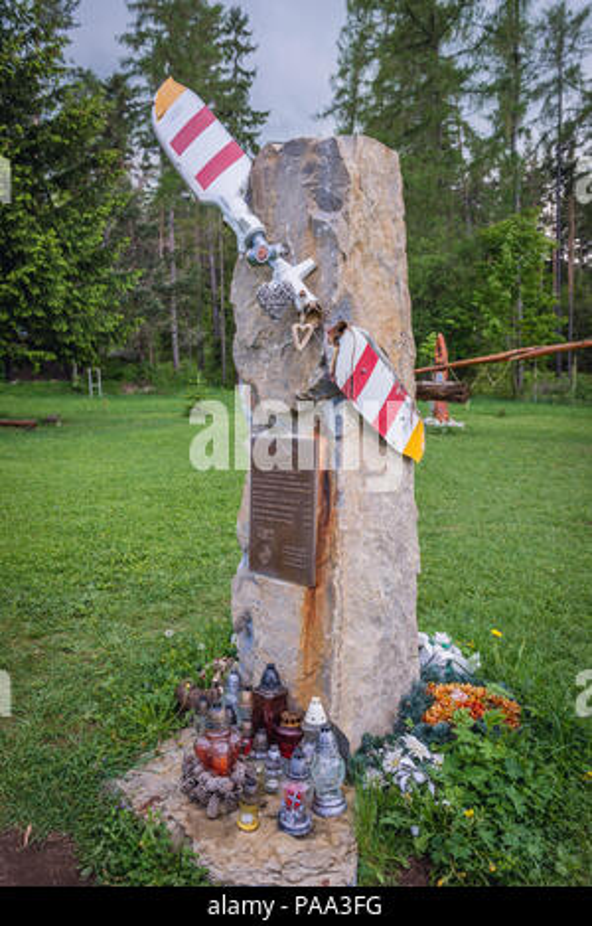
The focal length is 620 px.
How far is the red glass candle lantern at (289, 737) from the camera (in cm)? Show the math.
Opposite edges: (297, 711), (282, 757)
True size ≈ 22.7 cm
Size in the image = √((297 - 282)² + (757 - 711)²) = 48 px
Depth = focal length × true size / size in the image = 620 × 22.7 / 48 = 293.2 cm
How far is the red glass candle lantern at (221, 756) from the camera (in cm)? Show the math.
Opposite edges: (223, 736), (223, 776)
True size ≈ 17.8 cm
Size in the image = 776 - 736 = 40 px
Depth = focal length × true size / size in the image = 620 × 17.8 / 40 = 275.9 cm
